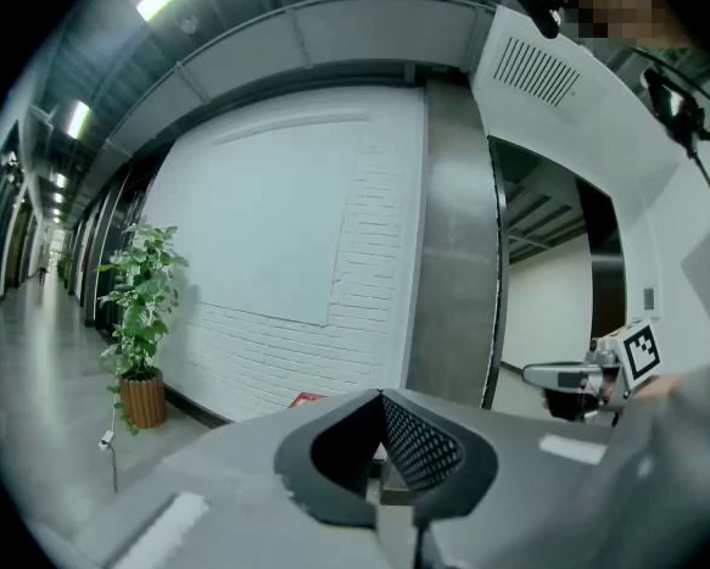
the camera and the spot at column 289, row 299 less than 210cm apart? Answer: yep
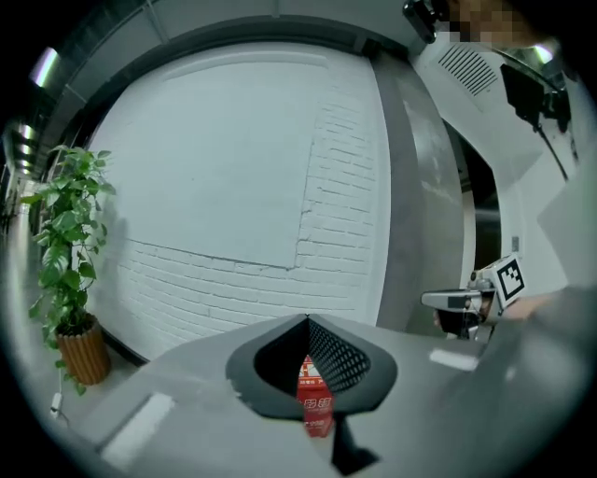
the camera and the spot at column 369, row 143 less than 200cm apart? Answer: yep
